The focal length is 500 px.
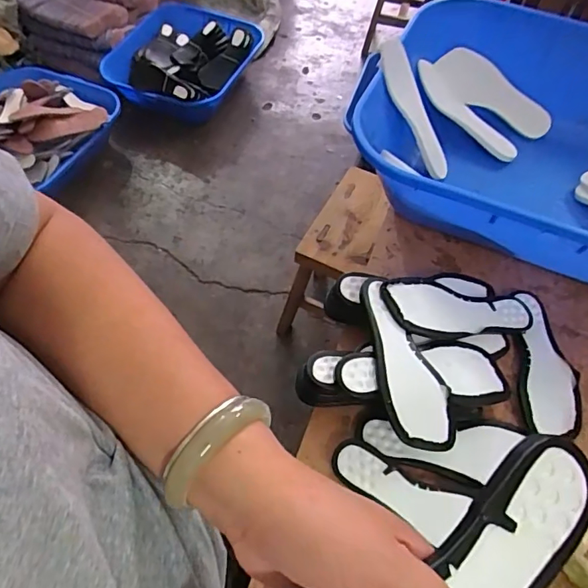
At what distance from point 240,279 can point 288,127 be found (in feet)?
2.56

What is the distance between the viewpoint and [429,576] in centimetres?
20.4

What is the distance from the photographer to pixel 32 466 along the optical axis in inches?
6.11

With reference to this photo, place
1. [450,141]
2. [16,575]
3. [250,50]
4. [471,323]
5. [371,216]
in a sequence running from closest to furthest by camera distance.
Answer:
[16,575]
[471,323]
[450,141]
[371,216]
[250,50]

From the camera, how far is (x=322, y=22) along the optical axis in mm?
2621

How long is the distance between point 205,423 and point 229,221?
1549 mm

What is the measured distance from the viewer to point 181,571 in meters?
0.27

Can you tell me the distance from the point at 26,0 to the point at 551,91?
6.918 ft

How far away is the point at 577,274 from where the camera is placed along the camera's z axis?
0.75 metres

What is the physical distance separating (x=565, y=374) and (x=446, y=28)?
2.220ft

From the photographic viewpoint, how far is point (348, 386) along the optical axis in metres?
0.60

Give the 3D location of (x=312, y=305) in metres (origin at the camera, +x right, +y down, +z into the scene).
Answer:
(0.054, 0.033, 1.425)

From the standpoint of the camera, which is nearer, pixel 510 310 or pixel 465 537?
pixel 465 537

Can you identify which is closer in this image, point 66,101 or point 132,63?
point 66,101

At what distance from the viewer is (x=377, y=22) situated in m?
2.19

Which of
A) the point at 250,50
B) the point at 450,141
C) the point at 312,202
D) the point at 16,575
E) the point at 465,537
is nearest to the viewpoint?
the point at 16,575

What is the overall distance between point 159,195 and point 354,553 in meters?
1.75

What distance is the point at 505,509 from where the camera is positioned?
0.25 meters

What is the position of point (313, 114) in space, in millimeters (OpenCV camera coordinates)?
(84, -771, 2145)

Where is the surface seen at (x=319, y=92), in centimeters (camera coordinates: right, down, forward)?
(11.5, -90.6, 224.8)

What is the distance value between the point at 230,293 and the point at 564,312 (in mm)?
1057

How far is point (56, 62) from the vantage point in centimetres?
214.7

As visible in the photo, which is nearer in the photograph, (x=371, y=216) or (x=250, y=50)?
(x=371, y=216)
